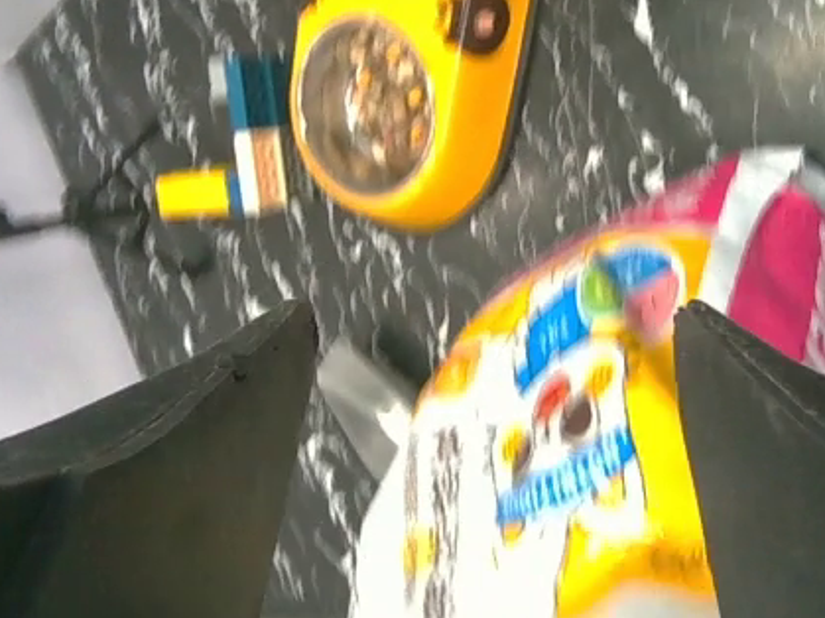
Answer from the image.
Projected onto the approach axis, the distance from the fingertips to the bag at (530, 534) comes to 36 mm.
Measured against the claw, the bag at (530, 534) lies right.
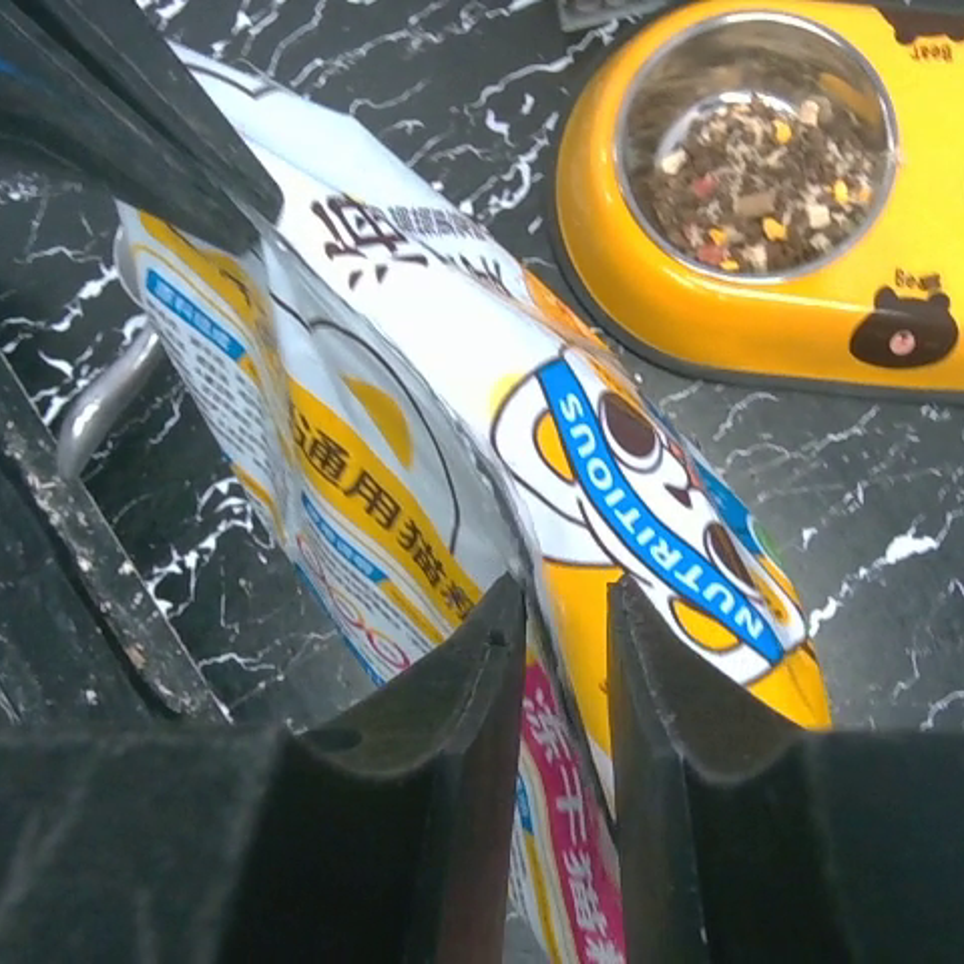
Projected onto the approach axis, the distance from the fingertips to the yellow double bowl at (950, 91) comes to 319 mm.
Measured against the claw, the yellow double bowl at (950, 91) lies right.
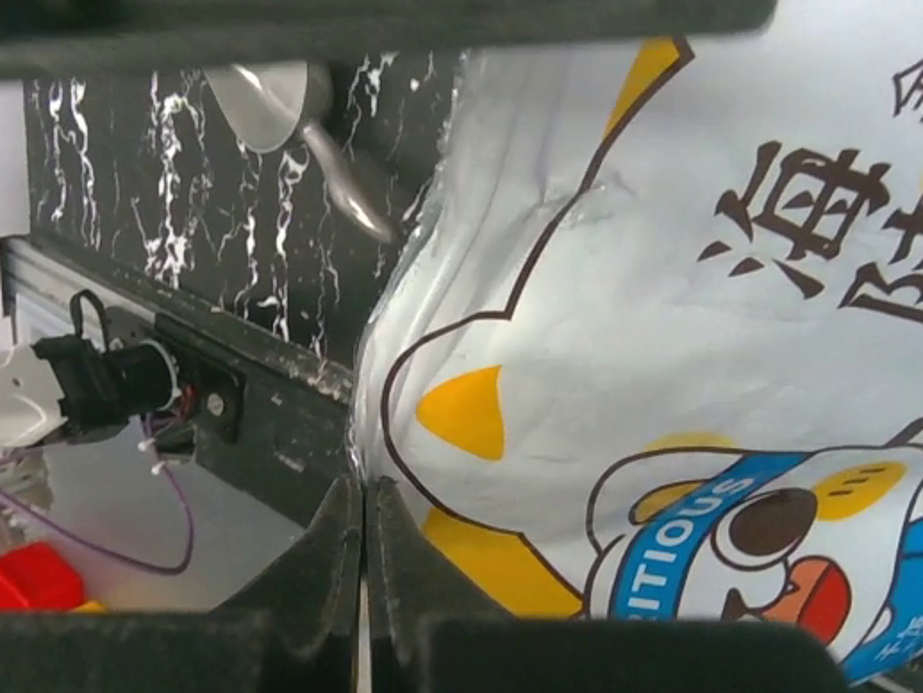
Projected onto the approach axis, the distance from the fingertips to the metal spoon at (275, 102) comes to 382 mm.
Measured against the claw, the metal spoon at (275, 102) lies left.
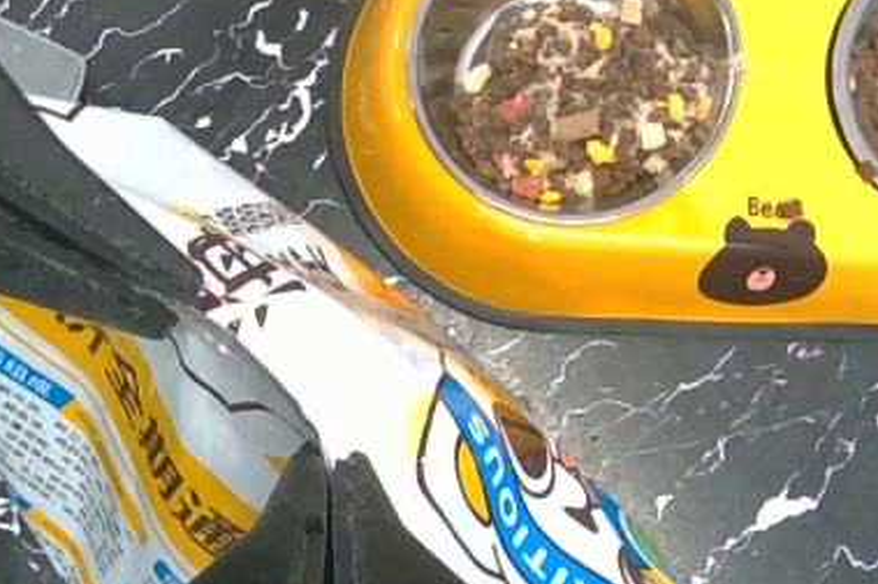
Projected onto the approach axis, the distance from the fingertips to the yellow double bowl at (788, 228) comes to 200 mm.
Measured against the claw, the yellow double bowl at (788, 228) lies right.
